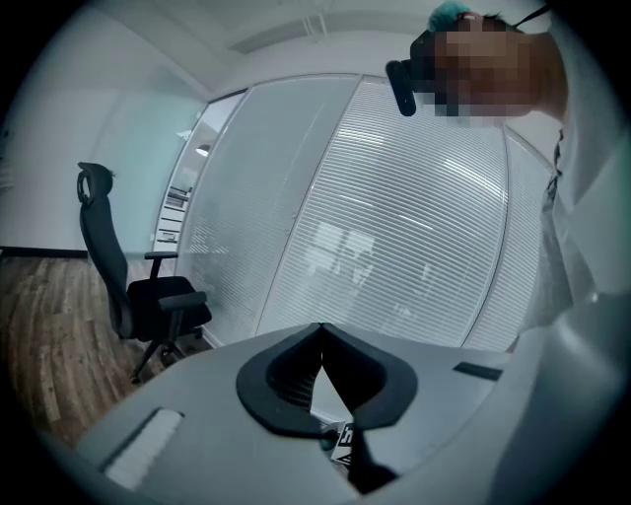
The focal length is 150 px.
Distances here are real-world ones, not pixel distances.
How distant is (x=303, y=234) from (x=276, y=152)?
61.0 centimetres

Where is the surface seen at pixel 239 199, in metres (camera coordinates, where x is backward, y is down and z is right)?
(-0.944, -0.360, -0.545)

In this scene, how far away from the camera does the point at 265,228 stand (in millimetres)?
865

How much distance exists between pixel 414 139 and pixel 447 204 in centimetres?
40.9

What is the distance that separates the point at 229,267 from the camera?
94.8 cm

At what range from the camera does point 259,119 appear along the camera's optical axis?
3.100 ft

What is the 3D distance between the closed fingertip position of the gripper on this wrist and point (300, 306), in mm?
721

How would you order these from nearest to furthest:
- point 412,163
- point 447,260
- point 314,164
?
point 447,260, point 412,163, point 314,164

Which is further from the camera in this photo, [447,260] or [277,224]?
[277,224]

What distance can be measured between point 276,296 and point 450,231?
981mm

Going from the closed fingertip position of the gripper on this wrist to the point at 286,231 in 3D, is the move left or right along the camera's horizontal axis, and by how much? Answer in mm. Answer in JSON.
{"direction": "left", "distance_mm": 179}

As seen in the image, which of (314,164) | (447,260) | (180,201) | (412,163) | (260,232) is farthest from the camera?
(180,201)

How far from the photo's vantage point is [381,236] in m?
0.68

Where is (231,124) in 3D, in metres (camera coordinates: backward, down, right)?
(-1.054, -1.214, -0.822)

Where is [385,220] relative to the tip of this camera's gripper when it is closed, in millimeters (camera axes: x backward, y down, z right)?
(-562, -201, 325)

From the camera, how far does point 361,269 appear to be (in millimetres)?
696

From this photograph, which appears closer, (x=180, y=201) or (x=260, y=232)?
(x=260, y=232)

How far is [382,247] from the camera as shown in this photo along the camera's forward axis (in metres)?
0.67

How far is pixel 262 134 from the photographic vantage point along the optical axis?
0.92m

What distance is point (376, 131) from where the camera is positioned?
27.20 inches

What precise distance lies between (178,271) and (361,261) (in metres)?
1.66

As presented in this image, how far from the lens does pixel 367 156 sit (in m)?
0.70

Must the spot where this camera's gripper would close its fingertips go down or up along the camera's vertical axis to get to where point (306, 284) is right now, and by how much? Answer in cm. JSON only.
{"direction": "down", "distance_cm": 12.5}

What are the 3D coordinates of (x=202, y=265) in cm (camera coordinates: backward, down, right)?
(-104.3, 12.2, -93.6)

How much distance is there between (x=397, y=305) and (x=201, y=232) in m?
1.47

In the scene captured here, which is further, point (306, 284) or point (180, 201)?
point (180, 201)

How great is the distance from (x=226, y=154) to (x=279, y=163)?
2.034ft
